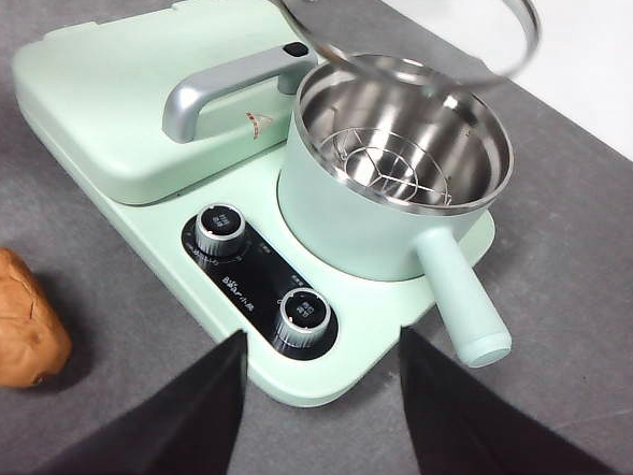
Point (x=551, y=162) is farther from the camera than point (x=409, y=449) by 25.4 cm.
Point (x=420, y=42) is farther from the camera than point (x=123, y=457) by 64.2 cm.
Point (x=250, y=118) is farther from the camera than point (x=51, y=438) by 7.9 cm.
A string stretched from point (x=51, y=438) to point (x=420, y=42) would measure 66.4 cm.
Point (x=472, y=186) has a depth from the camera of 35.0 cm.
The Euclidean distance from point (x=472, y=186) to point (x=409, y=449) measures 19.4 cm.
